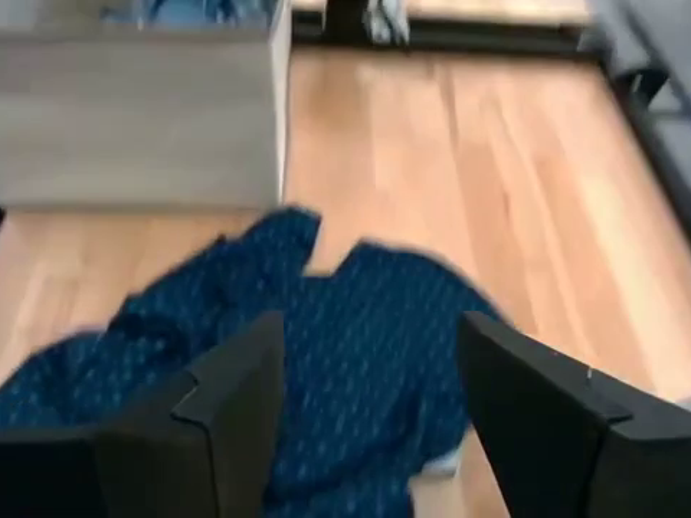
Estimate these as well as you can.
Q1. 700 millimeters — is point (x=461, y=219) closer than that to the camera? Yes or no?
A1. yes

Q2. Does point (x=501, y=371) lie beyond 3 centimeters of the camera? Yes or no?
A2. yes

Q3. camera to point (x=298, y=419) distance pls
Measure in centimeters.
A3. 32.2 centimeters

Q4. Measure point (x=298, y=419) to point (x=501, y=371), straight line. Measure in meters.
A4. 0.259 meters

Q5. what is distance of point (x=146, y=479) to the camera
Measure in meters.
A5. 0.042 meters

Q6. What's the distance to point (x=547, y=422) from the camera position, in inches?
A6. 2.9 inches

